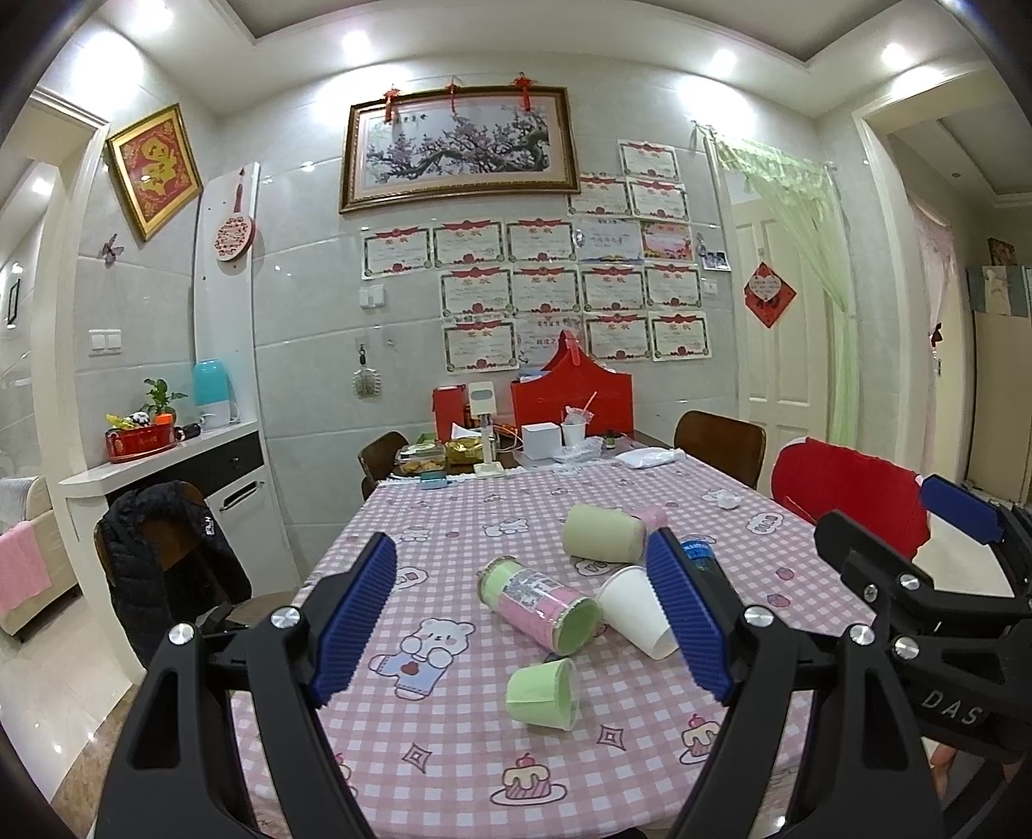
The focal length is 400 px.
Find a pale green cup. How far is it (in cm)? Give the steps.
Pixel: (601, 532)
Edge pixels: (599, 562), (609, 508)
Apparent size = sqrt((609 - 599)**2 + (562 - 508)**2) = 55 px
Physical size ~ 7.5 cm
Depth = focal length * physical size / apparent size = 400 * 7.5 / 55 = 54.5 cm
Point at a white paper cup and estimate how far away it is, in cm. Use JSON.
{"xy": [636, 610], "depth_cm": 34.3}
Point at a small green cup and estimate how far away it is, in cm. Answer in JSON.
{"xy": [542, 692], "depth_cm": 25.3}
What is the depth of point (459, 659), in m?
0.36
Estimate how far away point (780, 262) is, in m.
1.89
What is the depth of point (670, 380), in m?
1.55
